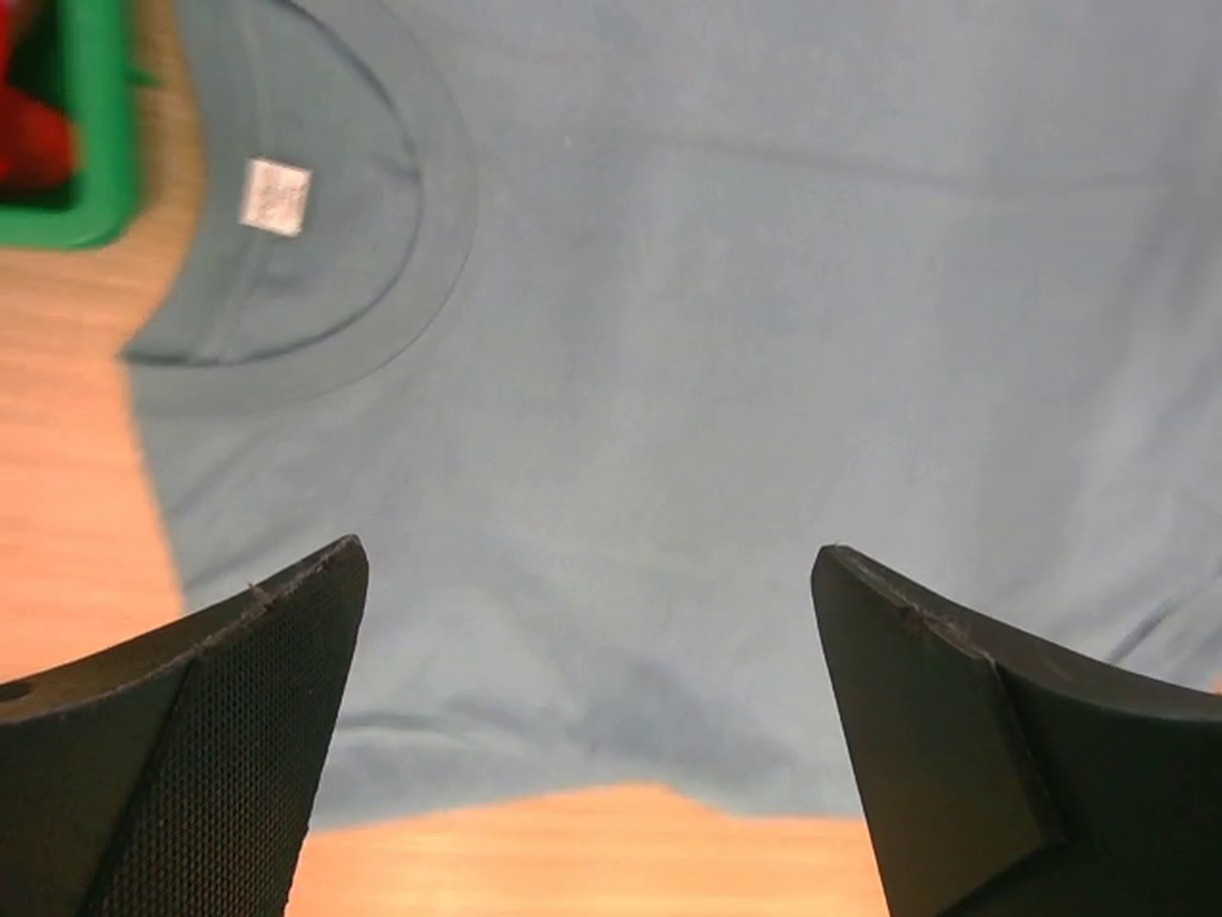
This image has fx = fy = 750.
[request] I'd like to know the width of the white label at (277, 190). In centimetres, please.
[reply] 2.3 cm
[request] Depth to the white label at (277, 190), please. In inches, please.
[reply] 11.6 in
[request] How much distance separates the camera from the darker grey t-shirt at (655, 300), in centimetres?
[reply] 33.8 cm
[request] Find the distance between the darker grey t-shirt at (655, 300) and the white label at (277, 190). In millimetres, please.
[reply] 162 mm
